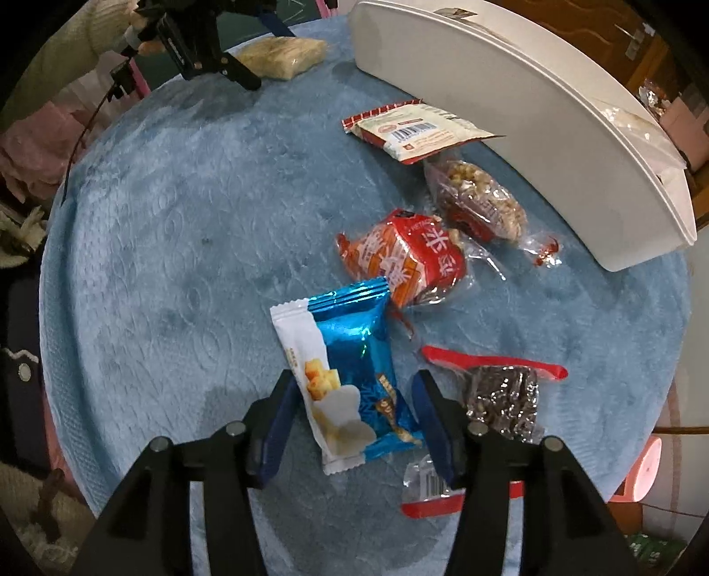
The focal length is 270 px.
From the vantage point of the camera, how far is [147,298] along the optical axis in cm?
13.2

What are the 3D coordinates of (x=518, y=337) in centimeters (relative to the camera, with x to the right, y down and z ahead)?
(8.6, 1.7, 12.3)

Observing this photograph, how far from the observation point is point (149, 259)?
0.138 metres

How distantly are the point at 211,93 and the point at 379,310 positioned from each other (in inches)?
11.06

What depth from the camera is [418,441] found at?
4.18 inches

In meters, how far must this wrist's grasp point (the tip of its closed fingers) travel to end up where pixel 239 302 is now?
0.071

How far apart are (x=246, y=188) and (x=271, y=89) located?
0.127 m

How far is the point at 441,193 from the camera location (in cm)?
12.3

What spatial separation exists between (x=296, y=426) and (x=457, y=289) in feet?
0.338

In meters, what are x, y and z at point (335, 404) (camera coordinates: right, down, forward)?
(-0.008, 0.041, 0.107)

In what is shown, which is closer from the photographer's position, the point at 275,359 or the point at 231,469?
the point at 231,469

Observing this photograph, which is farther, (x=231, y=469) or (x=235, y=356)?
(x=235, y=356)

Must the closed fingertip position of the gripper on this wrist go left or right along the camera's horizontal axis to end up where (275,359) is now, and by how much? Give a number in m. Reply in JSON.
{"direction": "left", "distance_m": 0.039}

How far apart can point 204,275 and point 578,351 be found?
224 mm

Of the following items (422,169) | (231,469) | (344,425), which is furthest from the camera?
(422,169)

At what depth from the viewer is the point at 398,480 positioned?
108 millimetres

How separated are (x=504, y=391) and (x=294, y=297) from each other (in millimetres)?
107

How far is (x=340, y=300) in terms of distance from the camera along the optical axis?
0.369 ft

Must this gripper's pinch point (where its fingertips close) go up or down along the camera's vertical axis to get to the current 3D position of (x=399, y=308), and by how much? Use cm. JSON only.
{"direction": "up", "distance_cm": 3.5}

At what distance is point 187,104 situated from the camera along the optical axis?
0.601 ft

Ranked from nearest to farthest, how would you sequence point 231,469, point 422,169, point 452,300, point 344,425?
point 231,469, point 344,425, point 452,300, point 422,169

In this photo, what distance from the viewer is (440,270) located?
10.7 centimetres

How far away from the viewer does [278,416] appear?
3.33 inches

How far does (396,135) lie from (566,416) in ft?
0.611

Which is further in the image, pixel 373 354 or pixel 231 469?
pixel 373 354

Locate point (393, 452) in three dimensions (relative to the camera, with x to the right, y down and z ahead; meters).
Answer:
(0.018, 0.068, 0.111)

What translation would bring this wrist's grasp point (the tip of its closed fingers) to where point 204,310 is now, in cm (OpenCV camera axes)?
(-8.1, -3.4, 0.0)
